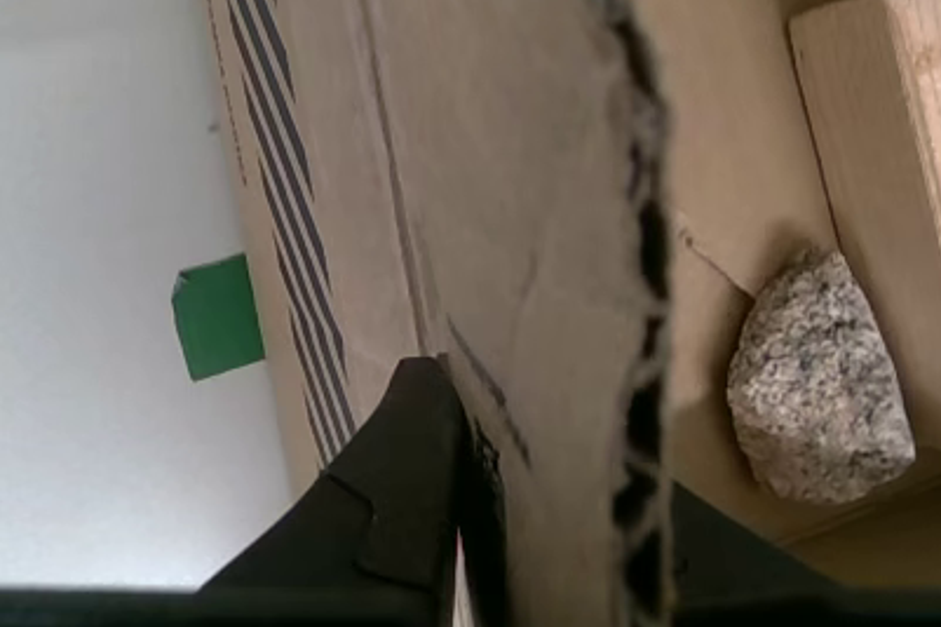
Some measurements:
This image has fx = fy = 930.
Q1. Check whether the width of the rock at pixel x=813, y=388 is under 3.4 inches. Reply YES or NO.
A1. YES.

